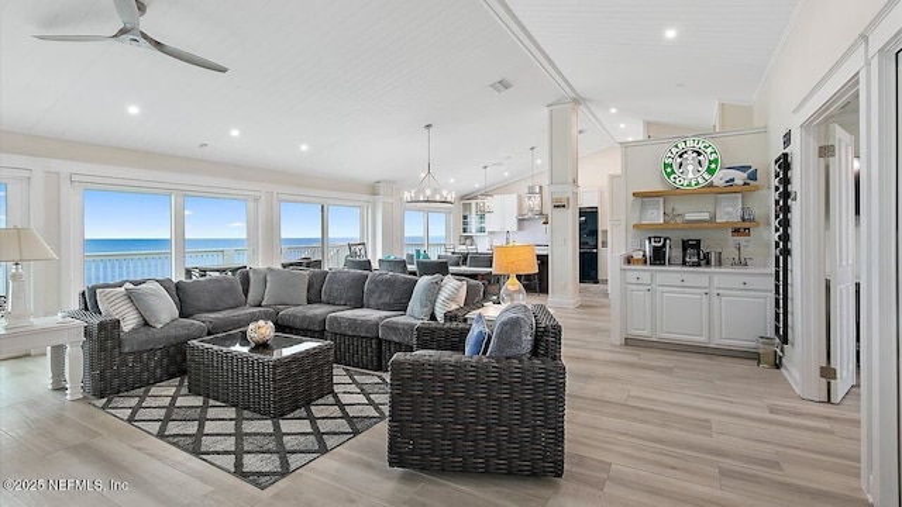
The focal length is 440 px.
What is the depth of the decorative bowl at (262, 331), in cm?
349.3
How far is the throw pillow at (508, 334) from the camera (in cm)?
235.2
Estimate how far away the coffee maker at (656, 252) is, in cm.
500.4
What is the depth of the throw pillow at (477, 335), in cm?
249.5
